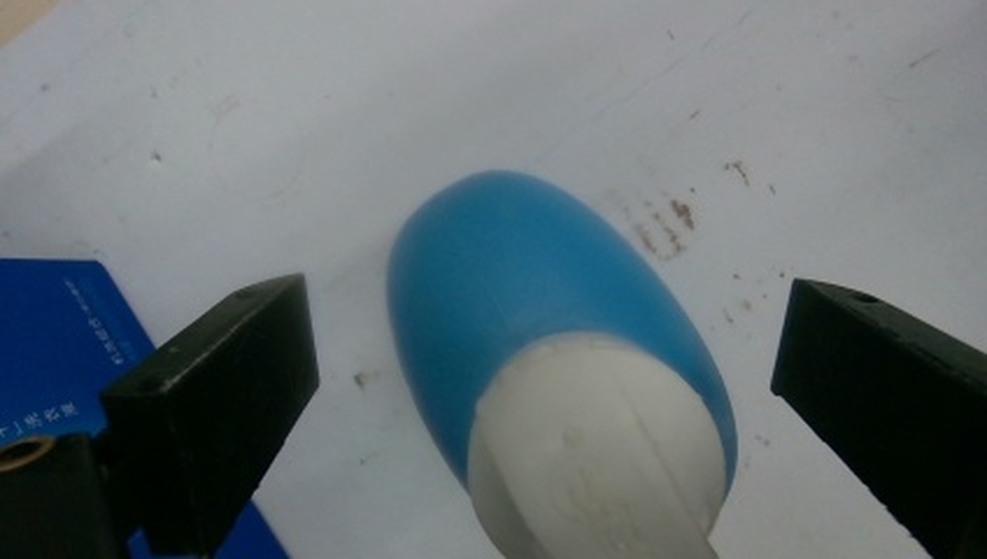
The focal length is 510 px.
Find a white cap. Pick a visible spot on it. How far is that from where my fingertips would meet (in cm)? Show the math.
Where the fingertips would meet: at (536, 313), depth: about 11.4 cm
White cap: at (597, 471), depth: about 5.4 cm
Ahead = object depth - fingertip depth = 5.4 - 11.4 = -6.0 cm
Right of the fingertips: about 0.1 cm
Down from the fingertips: about 1.3 cm
Straight-line distance = sqrt(ahead^2 + right^2 + down^2) = sqrt((-6.0)^2 + 0.1^2 + 1.3^2) = 6.1 cm
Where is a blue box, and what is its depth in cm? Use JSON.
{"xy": [73, 336], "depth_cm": 22.2}
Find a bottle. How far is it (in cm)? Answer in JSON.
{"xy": [566, 383], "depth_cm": 5.9}
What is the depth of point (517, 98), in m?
0.246
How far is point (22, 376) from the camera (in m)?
0.192
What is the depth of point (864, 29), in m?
0.235
